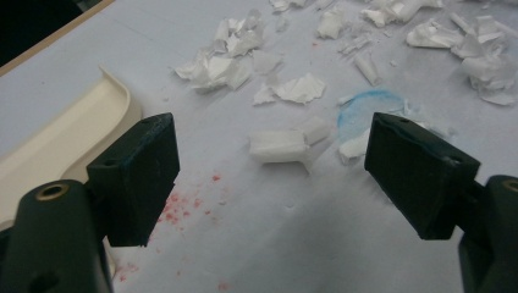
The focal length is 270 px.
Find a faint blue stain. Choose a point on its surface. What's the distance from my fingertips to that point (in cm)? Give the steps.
Where the fingertips would meet: pixel (270, 135), depth: about 10.8 cm
Faint blue stain: pixel (369, 101), depth: about 15.9 cm
Forward = object depth - fingertip depth = 15.9 - 10.8 = 5.1 cm
Right of the fingertips: about 6.2 cm
Down from the fingertips: about -2.2 cm
Total distance = sqrt(forward^2 + right^2 + down^2) = sqrt(5.1^2 + 6.2^2 + (-2.2)^2) = 8.3 cm
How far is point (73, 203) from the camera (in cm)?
6.5
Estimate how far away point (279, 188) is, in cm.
14.4
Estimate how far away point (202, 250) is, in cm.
13.6
